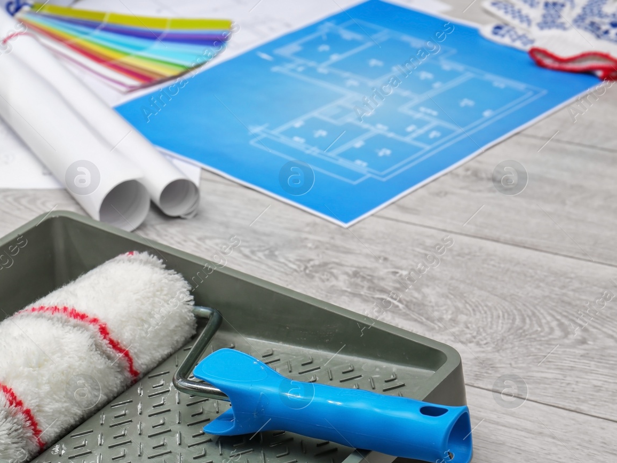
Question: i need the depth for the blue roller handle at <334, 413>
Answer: 23.8 in from the camera.

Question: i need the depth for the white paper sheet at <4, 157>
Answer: 38.5 in from the camera.

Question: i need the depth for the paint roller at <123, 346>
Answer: 26.9 in from the camera.

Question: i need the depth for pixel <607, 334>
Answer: 30.7 in from the camera.

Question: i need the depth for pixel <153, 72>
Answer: 43.3 in from the camera.

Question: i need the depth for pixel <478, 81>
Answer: 42.6 in from the camera.

